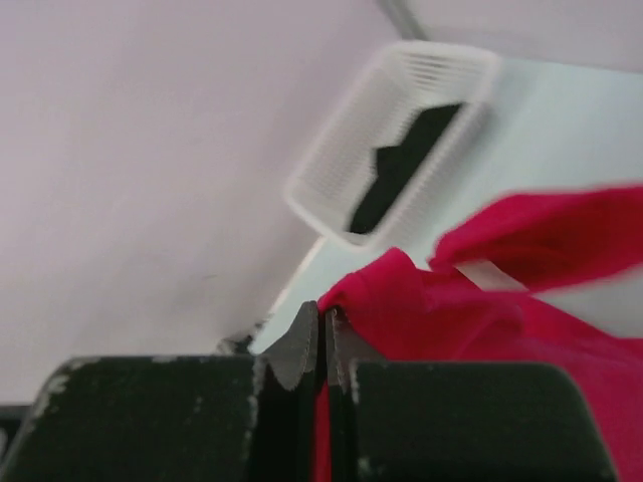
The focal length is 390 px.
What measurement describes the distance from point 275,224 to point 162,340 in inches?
12.47

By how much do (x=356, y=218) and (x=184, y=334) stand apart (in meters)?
0.418

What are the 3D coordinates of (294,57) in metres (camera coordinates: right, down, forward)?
(-0.052, -0.282, 0.659)

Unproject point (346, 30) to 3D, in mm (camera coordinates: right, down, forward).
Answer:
(32, -339, 686)

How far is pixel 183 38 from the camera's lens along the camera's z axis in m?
0.557

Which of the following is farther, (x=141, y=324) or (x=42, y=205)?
(x=141, y=324)

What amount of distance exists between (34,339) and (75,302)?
8.6cm

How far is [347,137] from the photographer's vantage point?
0.744m

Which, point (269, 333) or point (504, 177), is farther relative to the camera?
point (269, 333)

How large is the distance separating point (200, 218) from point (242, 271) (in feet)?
0.505

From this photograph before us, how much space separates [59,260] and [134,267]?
108mm

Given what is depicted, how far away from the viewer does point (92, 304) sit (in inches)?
26.39

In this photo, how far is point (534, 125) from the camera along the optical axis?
571 millimetres

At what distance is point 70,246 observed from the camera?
1.985 ft

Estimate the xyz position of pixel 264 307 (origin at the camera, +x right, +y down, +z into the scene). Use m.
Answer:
(-0.131, 0.158, 0.850)

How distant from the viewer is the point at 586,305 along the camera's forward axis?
0.449 m

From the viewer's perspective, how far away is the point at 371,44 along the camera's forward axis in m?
0.723

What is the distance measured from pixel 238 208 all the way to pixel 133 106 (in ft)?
0.790

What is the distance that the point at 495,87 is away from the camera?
24.84 inches

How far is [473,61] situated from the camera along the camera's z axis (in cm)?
57.1
